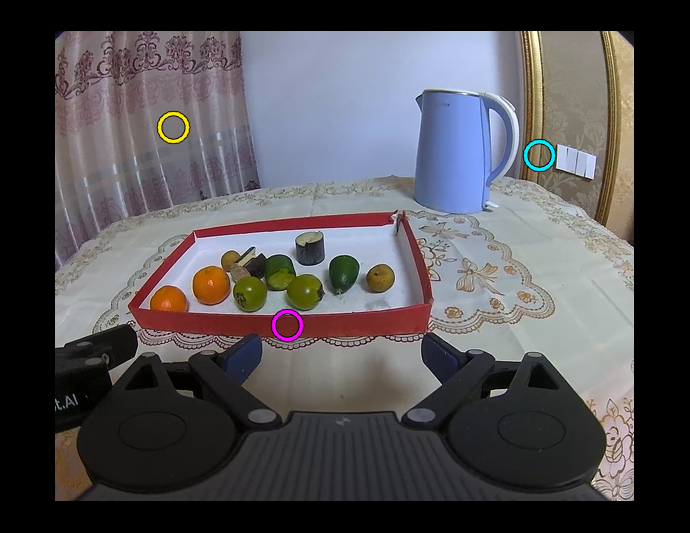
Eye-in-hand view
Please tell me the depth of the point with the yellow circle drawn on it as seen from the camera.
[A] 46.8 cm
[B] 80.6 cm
B
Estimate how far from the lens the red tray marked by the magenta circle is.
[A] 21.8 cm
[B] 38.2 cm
A
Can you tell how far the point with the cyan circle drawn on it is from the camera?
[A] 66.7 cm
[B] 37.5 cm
A
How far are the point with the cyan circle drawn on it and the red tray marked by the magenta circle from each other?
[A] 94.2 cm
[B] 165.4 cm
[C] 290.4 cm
A
